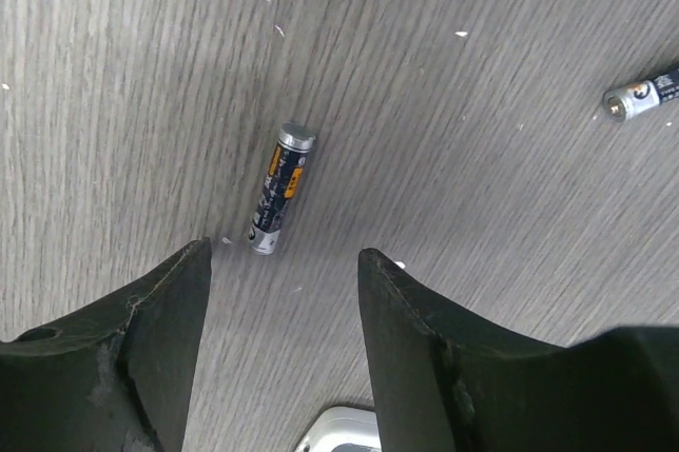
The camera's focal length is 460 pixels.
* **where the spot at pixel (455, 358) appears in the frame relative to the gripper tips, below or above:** Below.
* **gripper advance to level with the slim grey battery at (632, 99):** 2.2 centimetres.
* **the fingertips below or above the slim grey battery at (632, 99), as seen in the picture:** Below.
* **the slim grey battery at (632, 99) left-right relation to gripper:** Right.
